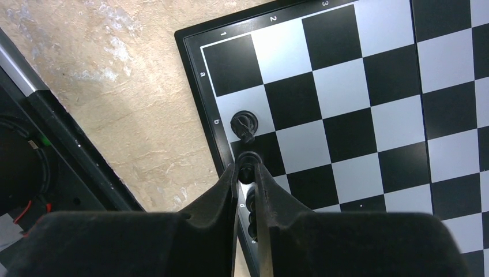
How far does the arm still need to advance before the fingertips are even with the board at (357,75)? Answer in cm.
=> around 4.9 cm
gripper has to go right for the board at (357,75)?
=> yes
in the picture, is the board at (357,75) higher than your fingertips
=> yes
